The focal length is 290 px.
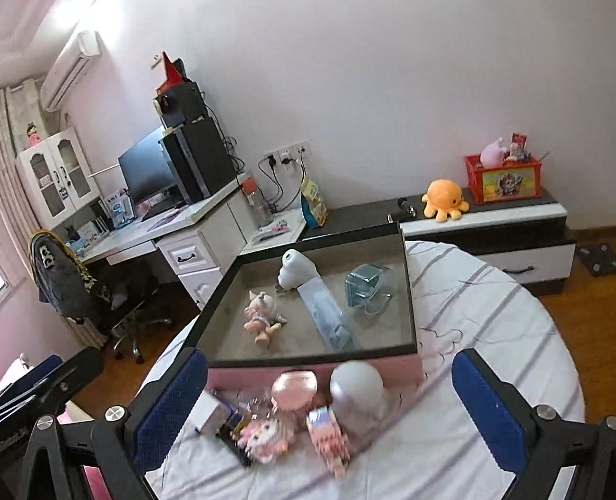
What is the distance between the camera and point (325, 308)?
29.5 cm

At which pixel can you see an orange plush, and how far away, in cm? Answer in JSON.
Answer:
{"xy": [445, 200], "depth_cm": 103.8}

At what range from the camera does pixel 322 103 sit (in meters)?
1.258

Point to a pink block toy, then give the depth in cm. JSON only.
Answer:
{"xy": [328, 434], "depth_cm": 18.9}

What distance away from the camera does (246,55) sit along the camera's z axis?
120.4 cm

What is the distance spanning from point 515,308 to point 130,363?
2114 millimetres

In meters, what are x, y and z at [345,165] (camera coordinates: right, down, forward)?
(0.180, -0.415, 1.386)

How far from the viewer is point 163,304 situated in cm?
215.0

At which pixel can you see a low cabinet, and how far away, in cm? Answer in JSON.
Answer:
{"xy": [489, 223], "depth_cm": 94.2}

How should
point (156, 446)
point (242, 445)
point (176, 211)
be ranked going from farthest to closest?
point (176, 211), point (242, 445), point (156, 446)

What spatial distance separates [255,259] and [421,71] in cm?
113.7

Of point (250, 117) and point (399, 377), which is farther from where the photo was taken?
point (250, 117)

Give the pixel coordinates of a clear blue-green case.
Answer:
(366, 287)

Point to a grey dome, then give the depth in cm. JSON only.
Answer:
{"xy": [358, 391], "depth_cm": 20.5}

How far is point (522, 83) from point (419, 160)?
26.29 inches

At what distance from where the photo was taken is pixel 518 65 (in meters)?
0.864

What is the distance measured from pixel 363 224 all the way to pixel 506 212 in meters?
0.615

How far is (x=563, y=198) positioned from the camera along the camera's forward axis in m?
1.072

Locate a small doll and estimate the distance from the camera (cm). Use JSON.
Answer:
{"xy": [262, 316], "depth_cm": 36.3}

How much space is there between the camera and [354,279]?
33.2 cm

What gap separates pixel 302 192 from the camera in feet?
4.309

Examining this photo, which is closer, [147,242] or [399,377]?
[399,377]

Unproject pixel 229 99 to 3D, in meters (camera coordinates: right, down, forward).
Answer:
(-0.419, -0.786, 1.353)
